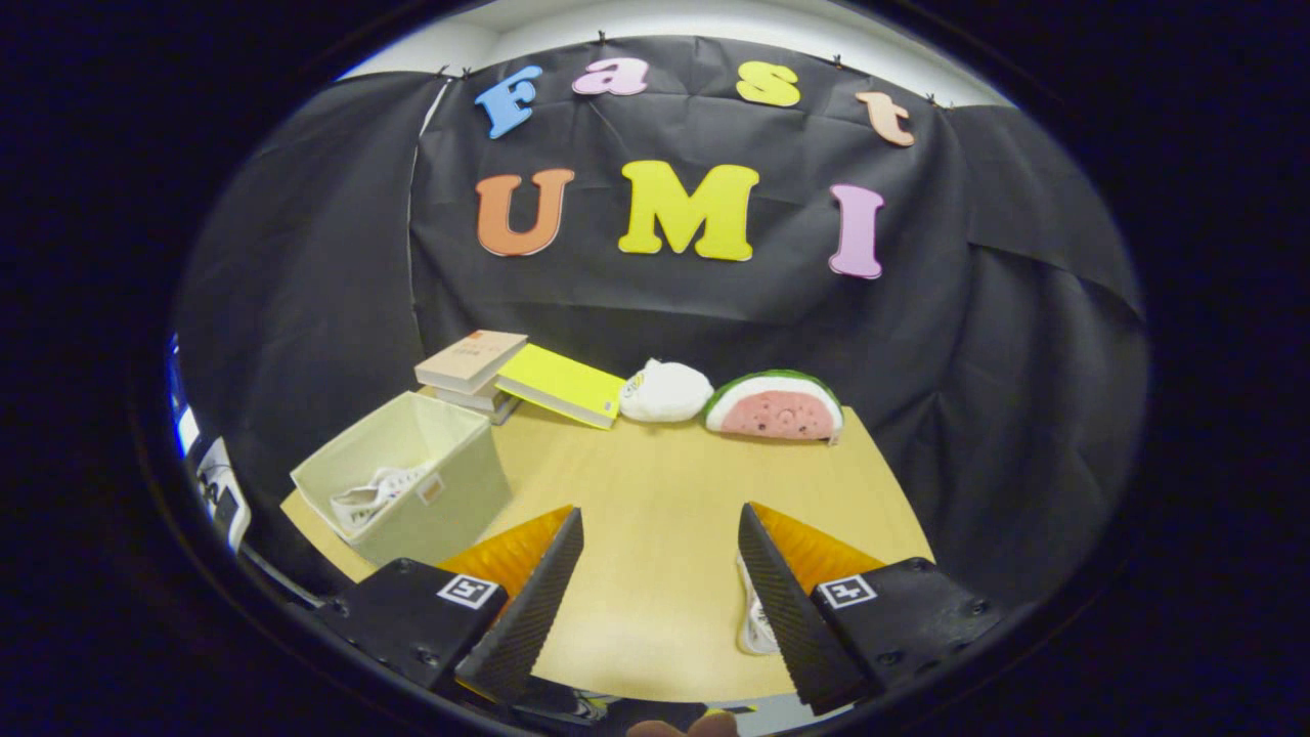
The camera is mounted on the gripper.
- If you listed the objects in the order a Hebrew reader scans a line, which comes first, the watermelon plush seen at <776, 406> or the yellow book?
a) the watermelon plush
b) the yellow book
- a
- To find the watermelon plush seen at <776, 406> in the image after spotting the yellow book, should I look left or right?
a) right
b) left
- a
